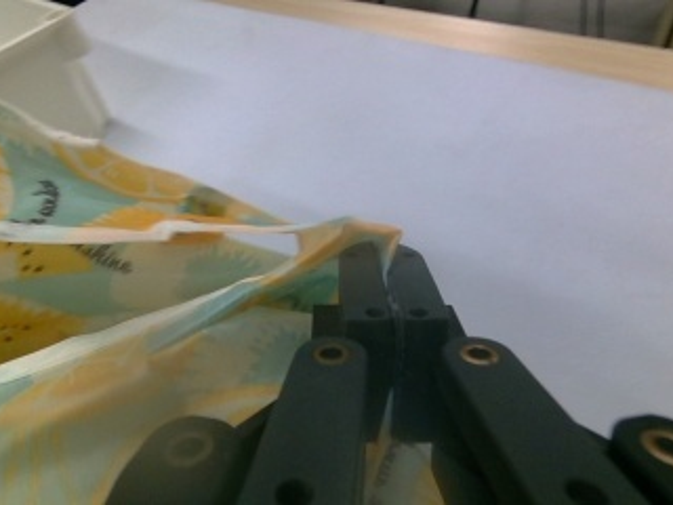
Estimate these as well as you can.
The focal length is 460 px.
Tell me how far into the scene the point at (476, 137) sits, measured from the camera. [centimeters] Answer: 24.7 centimeters
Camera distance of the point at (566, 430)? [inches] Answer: 2.2 inches
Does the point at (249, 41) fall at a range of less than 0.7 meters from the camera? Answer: yes
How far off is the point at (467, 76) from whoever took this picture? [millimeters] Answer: 283 millimeters
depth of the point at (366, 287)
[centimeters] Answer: 9.3 centimeters
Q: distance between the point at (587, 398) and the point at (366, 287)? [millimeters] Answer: 111 millimeters
